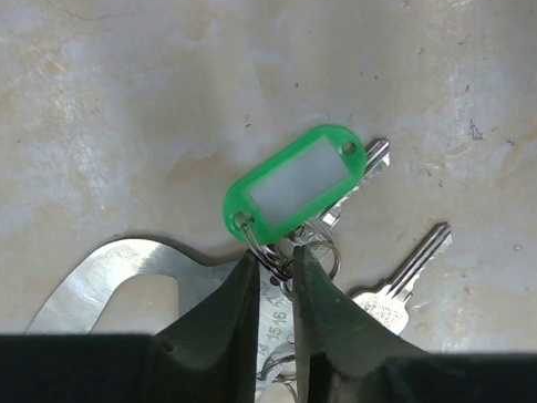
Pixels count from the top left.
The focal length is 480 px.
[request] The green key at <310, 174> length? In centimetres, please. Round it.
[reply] 5 cm.
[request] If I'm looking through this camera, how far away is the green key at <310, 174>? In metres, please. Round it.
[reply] 0.15 m.
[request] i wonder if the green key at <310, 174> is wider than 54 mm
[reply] Nope.
